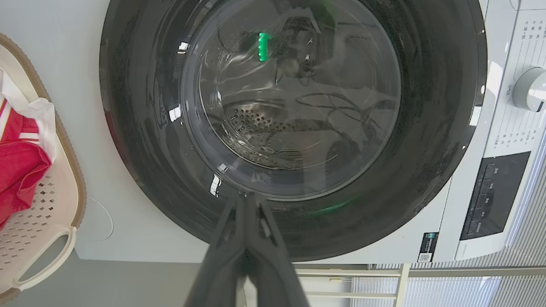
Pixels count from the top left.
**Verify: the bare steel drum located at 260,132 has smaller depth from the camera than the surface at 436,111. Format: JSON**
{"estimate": false}

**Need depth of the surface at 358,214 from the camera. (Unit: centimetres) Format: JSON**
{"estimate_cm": 39.7}

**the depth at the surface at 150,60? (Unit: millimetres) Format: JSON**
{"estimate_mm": 337}

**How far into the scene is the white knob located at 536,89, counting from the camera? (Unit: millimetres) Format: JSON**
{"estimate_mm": 331}

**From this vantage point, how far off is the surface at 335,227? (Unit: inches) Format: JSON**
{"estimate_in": 15.9}

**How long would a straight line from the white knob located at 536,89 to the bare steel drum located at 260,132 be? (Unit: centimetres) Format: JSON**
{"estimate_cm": 33.0}

